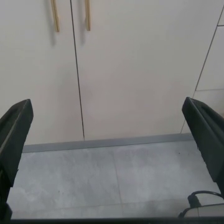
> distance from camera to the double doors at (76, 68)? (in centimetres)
The double doors at (76, 68) sits about 62.3 cm away.
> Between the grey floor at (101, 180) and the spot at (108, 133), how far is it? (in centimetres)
approx 20.3 cm
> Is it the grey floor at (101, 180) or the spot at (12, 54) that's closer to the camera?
The spot at (12, 54) sits closer.
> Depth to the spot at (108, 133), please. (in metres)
Maybe 0.843 m.
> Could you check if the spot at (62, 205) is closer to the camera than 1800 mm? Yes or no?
yes
